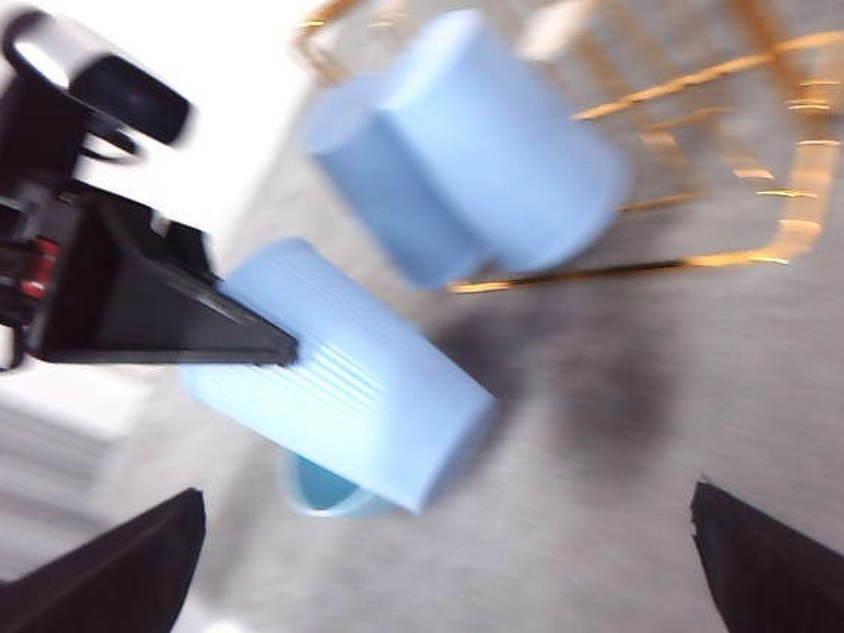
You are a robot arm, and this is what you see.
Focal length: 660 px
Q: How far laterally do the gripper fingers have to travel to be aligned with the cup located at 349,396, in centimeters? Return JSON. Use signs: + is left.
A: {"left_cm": 4}
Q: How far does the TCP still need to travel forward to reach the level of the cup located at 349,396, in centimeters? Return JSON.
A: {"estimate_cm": 12}
